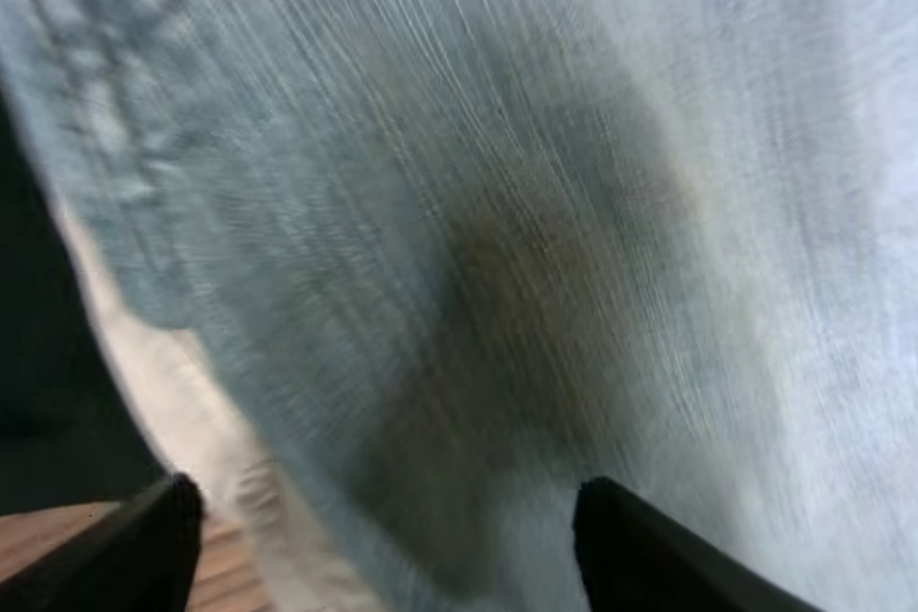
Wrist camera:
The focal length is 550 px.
Prompt: To aim at the denim, where should the TCP go, across and up or down? Roughly is fine. Tell me briefly.
Response: Roughly 6 centimeters to the right and 2 centimeters up.

Prompt: If the hand keeps moving straight where it points, how far until the fingertips are level with the black garment near 29,441? Roughly is fine. Tell me briefly.
Response: About 6 centimeters.

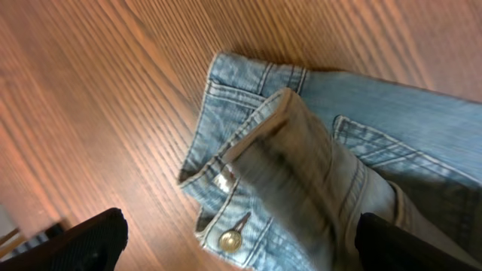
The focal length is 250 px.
Prompt: To aim at the denim near 431,120, where should the TCP go, across and up or down? Roughly is fine. Tell me briefly.
Response: Roughly 14 centimeters to the right and 1 centimeter up.

Prompt: If the hand keeps moving straight where it points, how far until the fingertips are level with the denim near 431,120? Roughly is fine. Tell me briefly.
Response: About 9 centimeters.

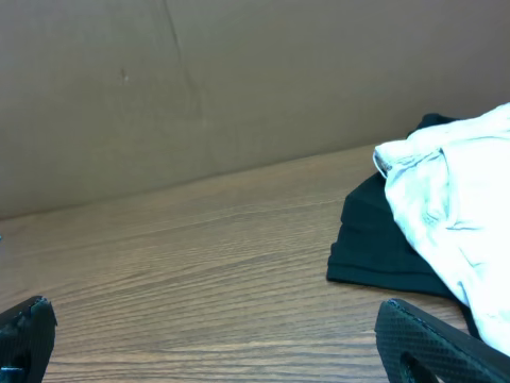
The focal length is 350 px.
Prompt: If the hand keeps moving straight where it points, how far until the fingertips are level with the black garment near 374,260? Roughly is fine. Tell me briefly.
Response: About 21 centimeters.

